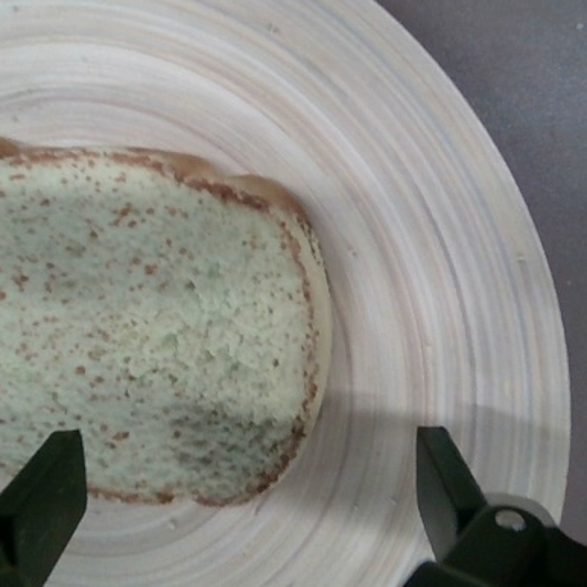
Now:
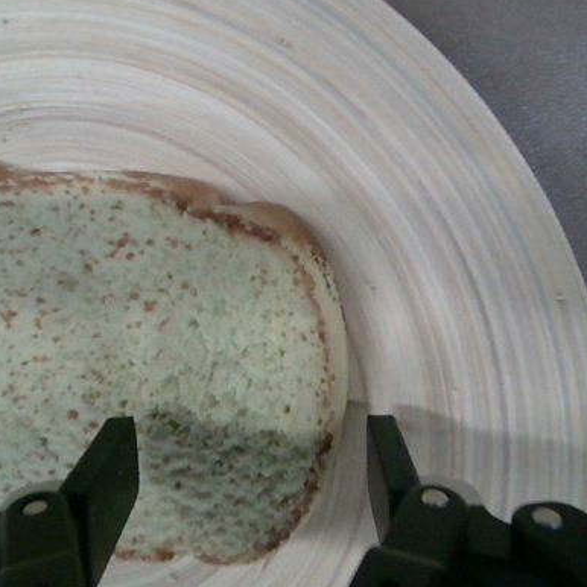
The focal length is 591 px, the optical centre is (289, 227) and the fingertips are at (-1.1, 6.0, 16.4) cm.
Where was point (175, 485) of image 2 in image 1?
[173, 434]
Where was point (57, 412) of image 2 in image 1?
[65, 369]
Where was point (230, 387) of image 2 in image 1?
[224, 343]
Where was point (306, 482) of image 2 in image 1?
[293, 429]
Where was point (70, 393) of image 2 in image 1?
[78, 350]
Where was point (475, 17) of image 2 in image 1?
[450, 5]
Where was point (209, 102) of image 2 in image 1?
[204, 83]
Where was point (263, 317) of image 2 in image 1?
[254, 278]
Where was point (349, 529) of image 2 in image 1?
[332, 478]
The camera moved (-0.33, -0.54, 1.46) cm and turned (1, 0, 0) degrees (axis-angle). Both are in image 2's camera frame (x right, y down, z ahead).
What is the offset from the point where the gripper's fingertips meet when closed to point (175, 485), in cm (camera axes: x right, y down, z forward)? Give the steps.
In image 1: (173, 434)
Lens distortion: small
Corrected for the turn = (173, 434) rotated by (-1, 0, 0) degrees = (172, 446)
Disparity in y = 446 - 485 = -39 px
Pixels from centre = 446 - 227 = 219 px
Depth = (focal length * move down - pixels from centre * move ahead) / disparity = (591 * (-0.54) - 219 * 1.46) / (-39) = (-319.14 - 319.74) / (-39) = -638.88 / (-39) = 16.4 cm
Right of the camera = (x - centre x) * depth / focal length = (175 - 289) * 16.4 / 591 = -3.2 cm
Down from the camera = (y - centre y) * depth / focal length = (485 - 227) * 16.4 / 591 = 7.2 cm
From the fingertips = (right, down, depth) - fingertips = (-3.2, 7.2, 16.4) - (-1.1, 6.0, 16.4) = (-2.1, 1.2, 0.0) cm
Between the fingers? maybe
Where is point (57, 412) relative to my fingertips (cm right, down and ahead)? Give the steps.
In image 1: (65, 369)
Lens distortion: small
Corrected for the turn = (65, 369) rotated by (-1, 0, 0) degrees = (64, 380)
Disparity in y = 380 - 412 = -32 px
Pixels from centre = 380 - 227 = 153 px
Depth = (focal length * move down - pixels from centre * move ahead) / disparity = (591 * (-0.54) - 153 * 1.46) / (-32) = (-319.14 - 223.38) / (-32) = -542.52 / (-32) = 17.0 cm
Right of the camera = (x - centre x) * depth / focal length = (57 - 289) * 17.0 / 591 = -6.7 cm
Down from the camera = (y - centre y) * depth / focal length = (412 - 227) * 17.0 / 591 = 5.3 cm
From the fingertips = (right, down, depth) - fingertips = (-6.7, 5.3, 17.0) - (-1.1, 6.0, 16.4) = (-5.6, -0.7, 0.6) cm
Between the fingers? no
